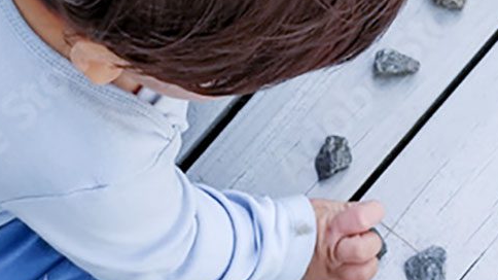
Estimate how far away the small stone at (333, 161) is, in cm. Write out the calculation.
Edge pixels: (329, 135), (329, 179)
Real size ≈ 3.7 cm
Size in pixels = 179 − 135 = 44 px
Focal length ≈ 1290 px
Distance = focal length × real size ÷ size in pixels = 1290 × 3.7 ÷ 44 = 108.5 cm
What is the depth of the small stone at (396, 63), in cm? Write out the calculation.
Edge pixels: (372, 63), (420, 63)
Real size ≈ 4.0 cm
Size in pixels = 420 − 372 = 48 px
Distance = focal length × real size ÷ size in pixels = 1290 × 4.0 ÷ 48 = 107.5 cm
